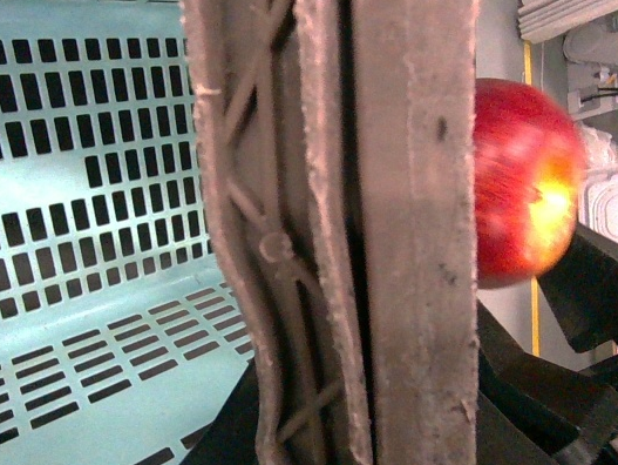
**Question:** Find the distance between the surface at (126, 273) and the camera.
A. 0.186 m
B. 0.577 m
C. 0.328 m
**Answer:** C

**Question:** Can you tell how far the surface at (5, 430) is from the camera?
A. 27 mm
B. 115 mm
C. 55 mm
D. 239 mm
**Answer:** D

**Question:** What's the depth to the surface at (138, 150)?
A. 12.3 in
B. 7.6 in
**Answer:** A

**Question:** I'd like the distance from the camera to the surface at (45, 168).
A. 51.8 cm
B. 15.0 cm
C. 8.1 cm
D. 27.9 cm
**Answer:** D

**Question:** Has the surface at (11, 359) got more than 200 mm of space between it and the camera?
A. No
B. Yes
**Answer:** B

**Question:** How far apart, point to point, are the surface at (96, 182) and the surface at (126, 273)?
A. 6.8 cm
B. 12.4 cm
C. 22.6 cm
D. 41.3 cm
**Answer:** A

